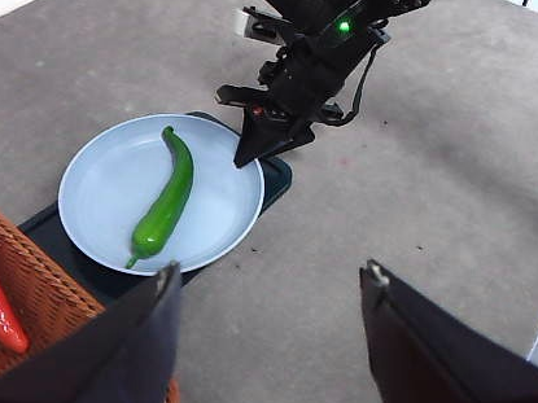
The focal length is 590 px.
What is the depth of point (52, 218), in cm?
58.4
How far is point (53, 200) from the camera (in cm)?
60.4
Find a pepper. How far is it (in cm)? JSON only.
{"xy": [152, 232], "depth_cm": 55.0}
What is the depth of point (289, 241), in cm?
57.7
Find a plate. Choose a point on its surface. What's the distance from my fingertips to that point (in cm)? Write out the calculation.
Where the fingertips would meet: at (272, 281), depth: about 13.3 cm
Plate: at (117, 174), depth: about 62.5 cm
Ahead = object depth - fingertip depth = 62.5 - 13.3 = 49.2 cm
Right of the fingertips: about -16.5 cm
Down from the fingertips: about -1.5 cm
Straight-line distance = sqrt(ahead^2 + right^2 + down^2) = sqrt(49.2^2 + (-16.5)^2 + (-1.5)^2) = 51.9 cm
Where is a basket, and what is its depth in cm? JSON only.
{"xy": [51, 303], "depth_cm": 47.3}
